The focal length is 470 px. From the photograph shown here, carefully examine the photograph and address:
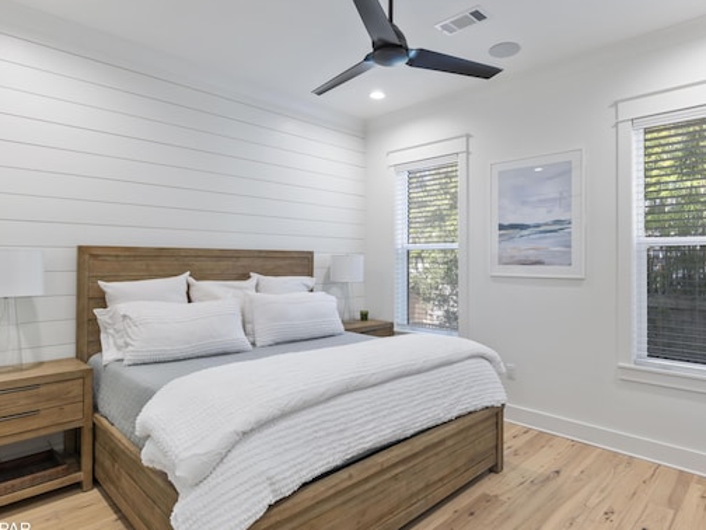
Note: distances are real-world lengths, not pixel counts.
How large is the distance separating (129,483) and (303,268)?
241 centimetres

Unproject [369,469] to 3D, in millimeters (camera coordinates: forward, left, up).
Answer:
(2087, -75, -905)

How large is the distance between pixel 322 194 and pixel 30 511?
127 inches

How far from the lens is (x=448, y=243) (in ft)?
14.4

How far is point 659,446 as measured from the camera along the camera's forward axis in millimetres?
3010

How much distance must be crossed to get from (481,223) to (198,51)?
104 inches

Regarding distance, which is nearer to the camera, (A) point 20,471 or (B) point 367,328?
(A) point 20,471

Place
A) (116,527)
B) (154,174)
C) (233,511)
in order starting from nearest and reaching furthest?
(233,511) < (116,527) < (154,174)

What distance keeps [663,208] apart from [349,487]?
2.70 m

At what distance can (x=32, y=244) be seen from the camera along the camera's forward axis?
306 cm

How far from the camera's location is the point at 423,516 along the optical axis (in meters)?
2.46

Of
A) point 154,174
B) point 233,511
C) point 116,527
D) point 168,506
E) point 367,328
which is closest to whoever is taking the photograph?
point 233,511

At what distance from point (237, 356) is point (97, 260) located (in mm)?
1201

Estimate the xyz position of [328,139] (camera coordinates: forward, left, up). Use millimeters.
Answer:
(4738, 241, 1276)

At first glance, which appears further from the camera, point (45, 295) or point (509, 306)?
point (509, 306)

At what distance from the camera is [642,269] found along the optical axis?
10.3ft

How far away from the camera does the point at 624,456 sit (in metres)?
3.12

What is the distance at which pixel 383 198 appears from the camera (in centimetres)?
487

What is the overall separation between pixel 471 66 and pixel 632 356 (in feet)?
7.37

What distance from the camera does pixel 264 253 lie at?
4150 millimetres

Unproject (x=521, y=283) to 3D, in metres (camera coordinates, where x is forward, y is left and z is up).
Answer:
(3.75, -1.39, -0.15)

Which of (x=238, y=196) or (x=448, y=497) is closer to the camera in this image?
(x=448, y=497)

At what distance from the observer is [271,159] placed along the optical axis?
4.29 m
